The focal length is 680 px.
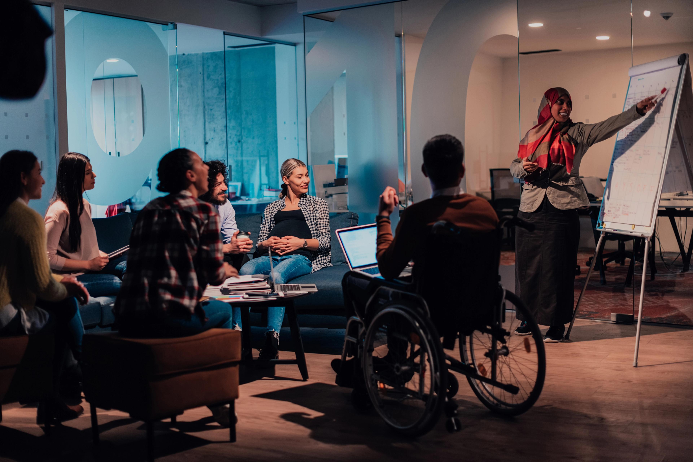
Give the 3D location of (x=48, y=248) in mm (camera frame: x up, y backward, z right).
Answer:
(-96, -3736, -1641)

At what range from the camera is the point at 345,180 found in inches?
241

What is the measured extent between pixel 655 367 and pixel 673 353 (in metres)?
0.39

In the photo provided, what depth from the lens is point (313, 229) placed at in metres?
4.86

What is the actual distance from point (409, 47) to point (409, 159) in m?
0.95

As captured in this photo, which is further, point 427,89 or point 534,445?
point 427,89

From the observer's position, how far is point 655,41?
4.82m

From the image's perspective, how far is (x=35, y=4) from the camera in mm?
5480

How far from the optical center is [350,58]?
5977mm

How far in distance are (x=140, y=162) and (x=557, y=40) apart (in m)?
3.85

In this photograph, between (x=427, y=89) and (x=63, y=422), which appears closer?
(x=63, y=422)

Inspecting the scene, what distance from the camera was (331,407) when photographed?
3326mm

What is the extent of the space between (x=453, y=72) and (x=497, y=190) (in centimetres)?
103

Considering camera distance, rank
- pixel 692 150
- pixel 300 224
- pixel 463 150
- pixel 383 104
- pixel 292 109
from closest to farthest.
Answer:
pixel 463 150 → pixel 692 150 → pixel 300 224 → pixel 383 104 → pixel 292 109

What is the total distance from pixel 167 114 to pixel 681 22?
178 inches

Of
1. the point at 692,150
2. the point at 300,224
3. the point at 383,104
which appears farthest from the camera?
the point at 383,104

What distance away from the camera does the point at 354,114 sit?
235 inches

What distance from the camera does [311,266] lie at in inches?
189

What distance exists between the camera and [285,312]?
4.25 m

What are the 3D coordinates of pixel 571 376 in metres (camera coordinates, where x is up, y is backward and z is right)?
(-0.81, -3.75, 1.25)

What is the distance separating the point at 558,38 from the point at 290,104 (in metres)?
3.82

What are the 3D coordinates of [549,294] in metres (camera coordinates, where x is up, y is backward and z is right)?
(-0.43, -4.55, 1.36)
